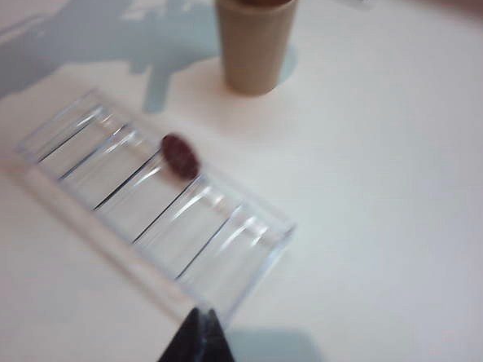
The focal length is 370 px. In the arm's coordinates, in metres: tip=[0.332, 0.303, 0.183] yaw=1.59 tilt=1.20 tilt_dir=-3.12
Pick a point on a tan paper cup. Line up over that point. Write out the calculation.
Tan paper cup: pixel (255, 1)
Going straight down, the gripper lands: below the picture
Gap right in the picture: about 0.017 m
Gap up in the picture: about 0.284 m
Picture right, in the arm's axes = (cos(yaw), sin(yaw)) = (cos(1.59), sin(1.59)) = (-0.019, 1.000)
Picture up, in the arm's axes = (-sin(yaw), cos(yaw)) = (-1.000, -0.019)
Move = gap right * picture right + gap up * picture up = 0.017 * (-0.019, 1.000) + 0.284 * (-1.000, -0.019) = (-0.284, 0.012) m
Target = tip + move = (0.332, 0.303) + (-0.284, 0.012) = (0.048, 0.315) m
Length of the move = sqrt((-0.284)^2 + 0.012^2) = 0.284 m
Already lined up (within 0.02 m)? 0.284 >= 0.02, so no
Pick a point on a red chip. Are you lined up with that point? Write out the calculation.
Red chip: pixel (181, 158)
Going straight down, the gripper lands: below the picture
Gap right in the picture: about -0.035 m
Gap up in the picture: about 0.135 m
Picture right, in the arm's axes = (cos(yaw), sin(yaw)) = (cos(1.59), sin(1.59)) = (-0.019, 1.000)
Picture up, in the arm's axes = (-sin(yaw), cos(yaw)) = (-1.000, -0.019)
Move = gap right * picture right + gap up * picture up = -0.035 * (-0.019, 1.000) + 0.135 * (-1.000, -0.019) = (-0.134, -0.038) m
Target = tip + move = (0.332, 0.303) + (-0.134, -0.038) = (0.198, 0.265) m
Length of the move = sqrt((-0.134)^2 + (-0.038)^2) = 0.139 m
Lined up (within 0.02 m)? 0.139 >= 0.02, so no
